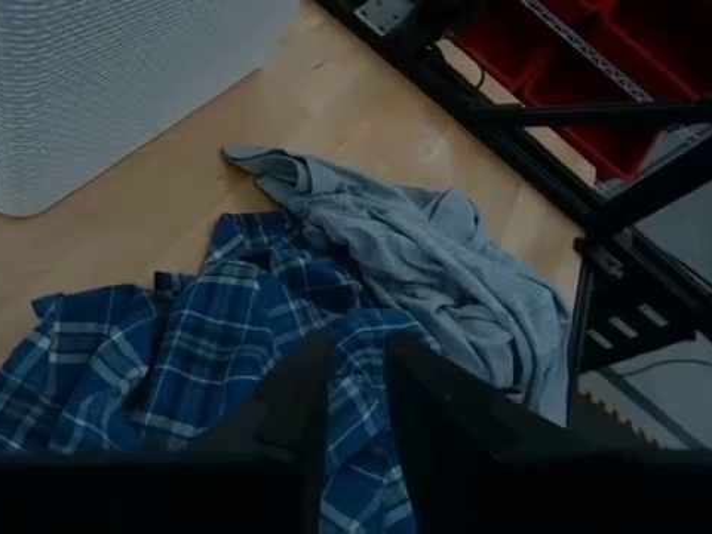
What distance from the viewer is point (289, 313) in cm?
32.3

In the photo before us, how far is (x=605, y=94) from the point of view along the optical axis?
1.91 m

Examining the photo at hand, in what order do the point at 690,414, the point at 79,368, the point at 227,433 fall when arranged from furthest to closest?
the point at 690,414 → the point at 79,368 → the point at 227,433

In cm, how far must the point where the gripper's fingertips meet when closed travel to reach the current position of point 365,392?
16.5

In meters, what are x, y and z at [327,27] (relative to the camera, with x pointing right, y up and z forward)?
(-0.039, 0.312, 0.626)

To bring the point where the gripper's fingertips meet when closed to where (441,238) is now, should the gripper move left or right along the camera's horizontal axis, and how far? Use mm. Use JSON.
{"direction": "right", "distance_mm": 67}

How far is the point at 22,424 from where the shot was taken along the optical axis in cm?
24.1

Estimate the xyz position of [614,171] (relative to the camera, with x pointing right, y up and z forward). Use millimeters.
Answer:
(1020, 379, 1989)

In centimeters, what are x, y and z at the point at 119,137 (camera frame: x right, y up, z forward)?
(-17.1, 9.4, 33.4)

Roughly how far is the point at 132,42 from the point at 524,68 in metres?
1.96

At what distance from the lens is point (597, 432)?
5.927 ft

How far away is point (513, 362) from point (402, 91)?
418mm

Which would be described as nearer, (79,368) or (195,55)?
(79,368)

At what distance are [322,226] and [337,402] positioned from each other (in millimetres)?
175

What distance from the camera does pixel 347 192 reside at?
0.42 metres

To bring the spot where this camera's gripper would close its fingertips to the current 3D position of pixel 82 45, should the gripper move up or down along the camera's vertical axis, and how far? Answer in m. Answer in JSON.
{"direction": "up", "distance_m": 0.128}

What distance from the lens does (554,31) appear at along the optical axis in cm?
184.4

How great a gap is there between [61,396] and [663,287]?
0.76 metres

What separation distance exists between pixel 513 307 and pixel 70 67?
12.60 inches

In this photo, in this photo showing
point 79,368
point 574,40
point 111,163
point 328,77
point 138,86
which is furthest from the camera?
point 574,40

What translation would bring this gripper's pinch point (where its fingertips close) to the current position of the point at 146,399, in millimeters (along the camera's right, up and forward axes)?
(-109, -48, 127)

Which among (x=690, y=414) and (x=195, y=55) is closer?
(x=195, y=55)

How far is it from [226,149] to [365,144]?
0.18 meters

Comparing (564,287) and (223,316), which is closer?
(223,316)

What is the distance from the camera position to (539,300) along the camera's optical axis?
0.37 metres

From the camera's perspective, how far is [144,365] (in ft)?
0.82

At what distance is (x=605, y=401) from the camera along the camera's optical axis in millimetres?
1935
